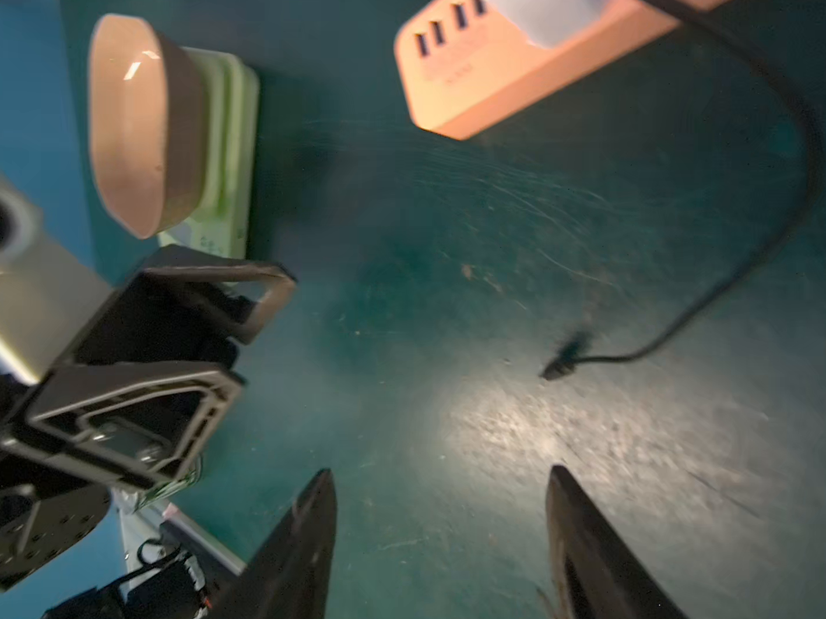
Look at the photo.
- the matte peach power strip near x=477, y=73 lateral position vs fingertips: 0.02 m right.
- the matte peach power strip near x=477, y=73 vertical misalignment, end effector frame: 0.09 m up.
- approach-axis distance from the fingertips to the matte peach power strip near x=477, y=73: 0.13 m.
